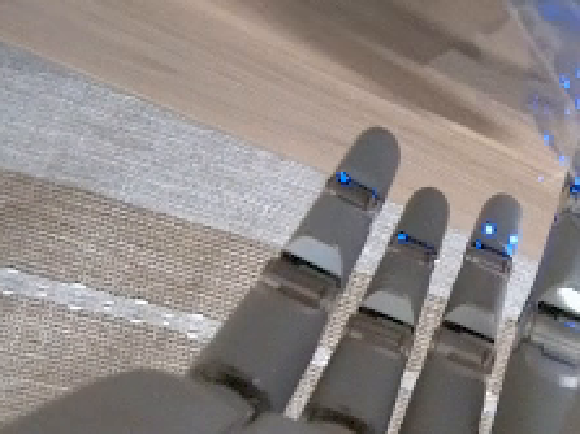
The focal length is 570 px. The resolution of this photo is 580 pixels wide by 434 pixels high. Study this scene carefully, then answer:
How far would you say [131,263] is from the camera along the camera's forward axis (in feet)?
1.125

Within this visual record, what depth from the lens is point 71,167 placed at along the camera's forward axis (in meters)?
0.344

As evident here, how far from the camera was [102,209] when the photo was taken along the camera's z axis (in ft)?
1.141

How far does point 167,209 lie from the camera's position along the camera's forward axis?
0.342 meters

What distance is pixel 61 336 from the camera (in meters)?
0.336

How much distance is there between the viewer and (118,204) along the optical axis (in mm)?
347

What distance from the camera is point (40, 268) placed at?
0.343 meters
